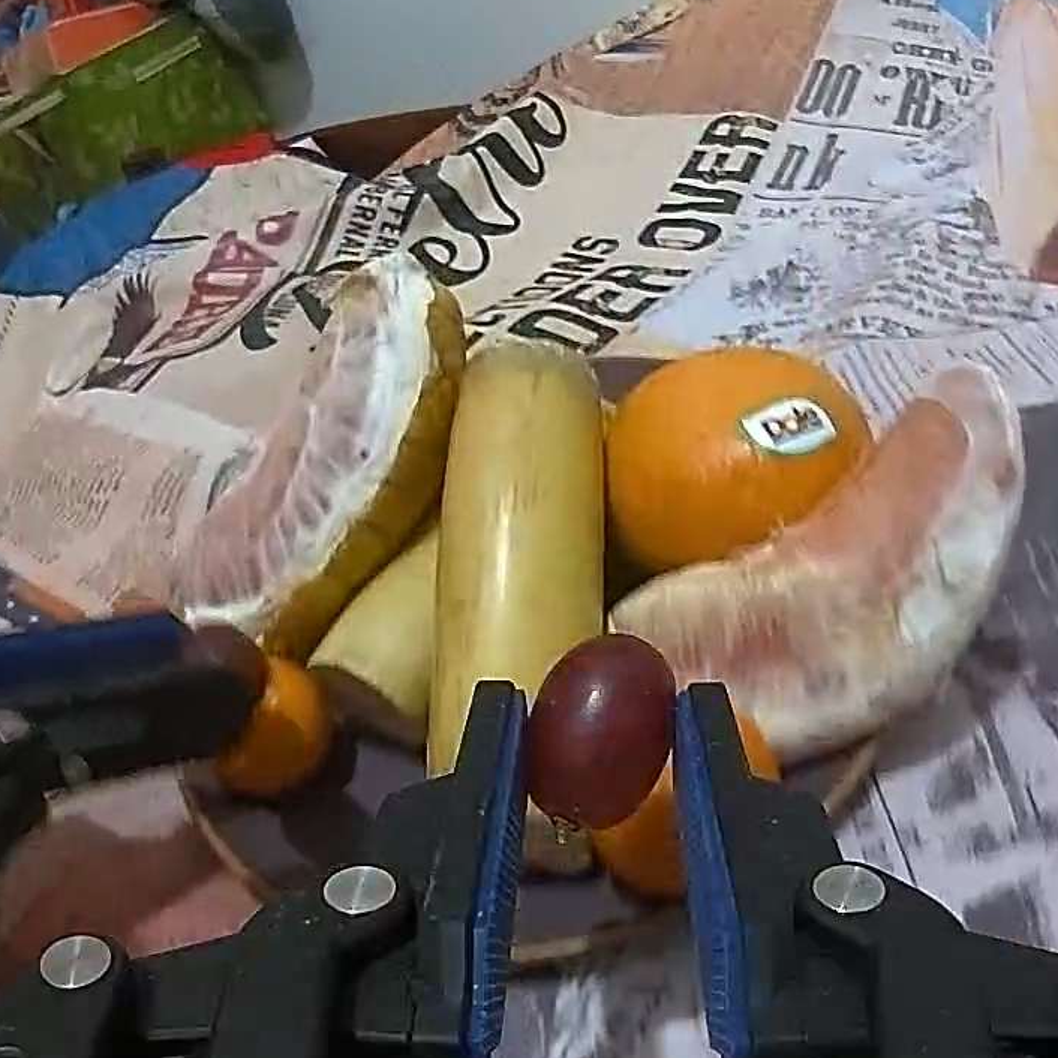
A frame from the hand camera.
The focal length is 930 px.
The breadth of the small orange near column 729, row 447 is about 5.9 centimetres.
